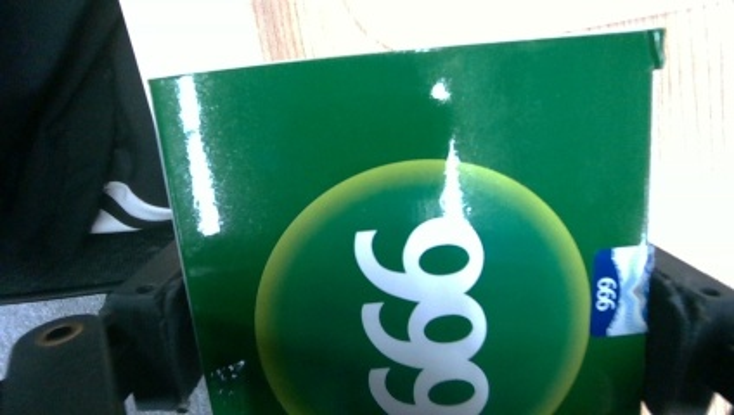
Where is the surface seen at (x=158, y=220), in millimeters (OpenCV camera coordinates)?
(-148, 10, 266)

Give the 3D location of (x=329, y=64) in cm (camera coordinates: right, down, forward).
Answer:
(-0.5, -2.1, 5.4)

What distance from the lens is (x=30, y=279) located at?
0.274m

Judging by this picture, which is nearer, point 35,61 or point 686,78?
point 686,78

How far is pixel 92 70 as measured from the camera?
0.626ft

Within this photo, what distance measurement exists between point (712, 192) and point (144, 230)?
32.2 cm

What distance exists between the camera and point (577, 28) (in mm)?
136

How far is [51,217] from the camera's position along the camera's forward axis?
24.1 cm

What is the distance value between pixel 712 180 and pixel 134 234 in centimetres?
32.9

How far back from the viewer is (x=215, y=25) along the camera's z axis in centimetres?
12.9

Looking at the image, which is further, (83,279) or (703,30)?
(83,279)

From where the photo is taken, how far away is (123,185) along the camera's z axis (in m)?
0.249

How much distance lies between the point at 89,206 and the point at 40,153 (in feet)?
0.179

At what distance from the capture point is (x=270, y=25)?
13.0cm

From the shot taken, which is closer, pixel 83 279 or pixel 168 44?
pixel 168 44

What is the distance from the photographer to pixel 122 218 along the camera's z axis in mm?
265

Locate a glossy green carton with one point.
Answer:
(416, 241)

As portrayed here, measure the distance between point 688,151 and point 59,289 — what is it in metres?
0.384
